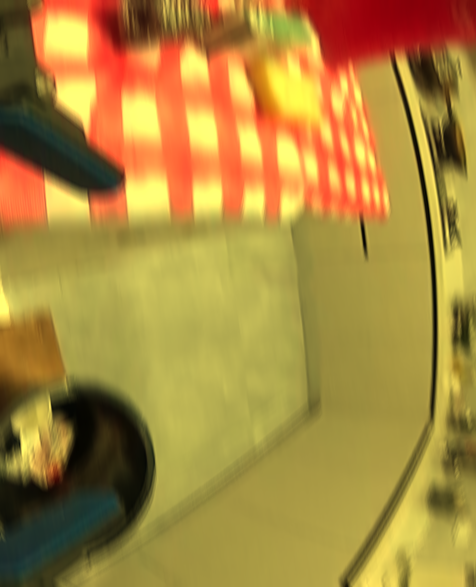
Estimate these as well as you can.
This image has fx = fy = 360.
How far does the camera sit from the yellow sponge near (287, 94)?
31 centimetres
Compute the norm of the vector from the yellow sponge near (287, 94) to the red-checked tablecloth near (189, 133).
13 centimetres
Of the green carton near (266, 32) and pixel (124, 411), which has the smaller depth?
the green carton near (266, 32)
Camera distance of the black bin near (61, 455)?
49 centimetres
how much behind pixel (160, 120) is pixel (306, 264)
172 centimetres
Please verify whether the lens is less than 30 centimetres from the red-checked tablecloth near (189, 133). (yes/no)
yes
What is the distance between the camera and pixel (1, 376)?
49 centimetres
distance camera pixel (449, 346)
165 centimetres
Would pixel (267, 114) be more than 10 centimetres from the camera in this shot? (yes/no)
yes
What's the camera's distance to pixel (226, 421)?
154 centimetres
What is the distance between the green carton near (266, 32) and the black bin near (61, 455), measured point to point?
62 centimetres
